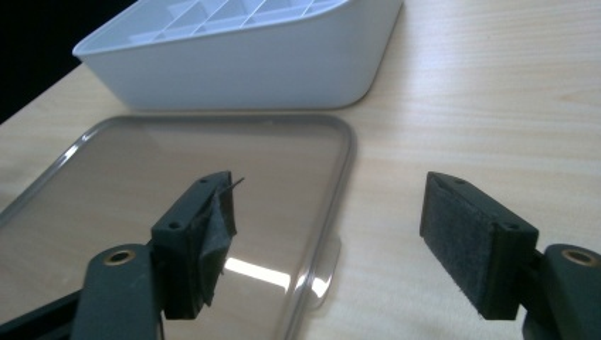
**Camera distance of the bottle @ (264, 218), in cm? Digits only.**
Bottle not visible.

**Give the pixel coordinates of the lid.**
(176, 184)

